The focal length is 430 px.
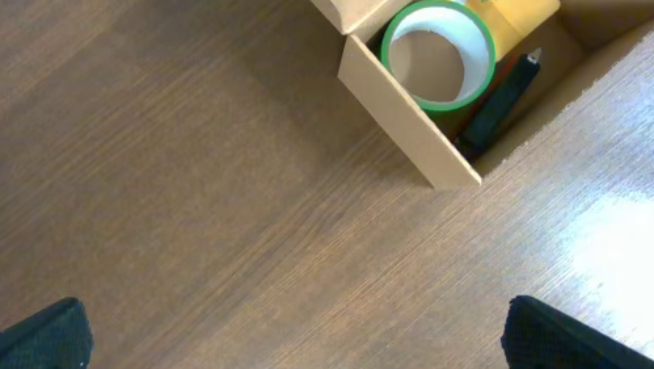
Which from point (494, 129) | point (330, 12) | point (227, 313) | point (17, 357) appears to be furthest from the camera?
point (227, 313)

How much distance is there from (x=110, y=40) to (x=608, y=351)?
424 mm

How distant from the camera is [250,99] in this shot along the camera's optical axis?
1.245 ft

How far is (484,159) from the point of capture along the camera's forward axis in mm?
333

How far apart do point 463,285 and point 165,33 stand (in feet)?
1.150

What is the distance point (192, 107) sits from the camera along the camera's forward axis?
37.8 cm

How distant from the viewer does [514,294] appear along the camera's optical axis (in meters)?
0.382

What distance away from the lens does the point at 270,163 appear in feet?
1.241

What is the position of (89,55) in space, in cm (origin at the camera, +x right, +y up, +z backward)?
(-22.0, 11.9, -37.6)

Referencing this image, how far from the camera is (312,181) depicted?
379 millimetres

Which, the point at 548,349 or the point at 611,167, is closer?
the point at 548,349

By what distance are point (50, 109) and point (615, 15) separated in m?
0.487

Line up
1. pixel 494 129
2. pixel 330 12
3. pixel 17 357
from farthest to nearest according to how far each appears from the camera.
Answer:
pixel 494 129 → pixel 330 12 → pixel 17 357

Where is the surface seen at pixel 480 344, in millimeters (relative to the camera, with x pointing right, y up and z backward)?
(132, -138, -380)

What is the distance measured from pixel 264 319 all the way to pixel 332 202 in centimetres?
11.8

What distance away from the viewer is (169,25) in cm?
37.9

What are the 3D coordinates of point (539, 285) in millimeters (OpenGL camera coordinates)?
(184, -87, -383)

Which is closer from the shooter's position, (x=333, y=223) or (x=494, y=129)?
(x=494, y=129)

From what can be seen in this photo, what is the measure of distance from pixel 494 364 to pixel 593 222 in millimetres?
151

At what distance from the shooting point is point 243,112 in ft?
1.243

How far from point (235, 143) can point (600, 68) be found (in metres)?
0.287

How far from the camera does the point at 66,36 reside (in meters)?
0.376
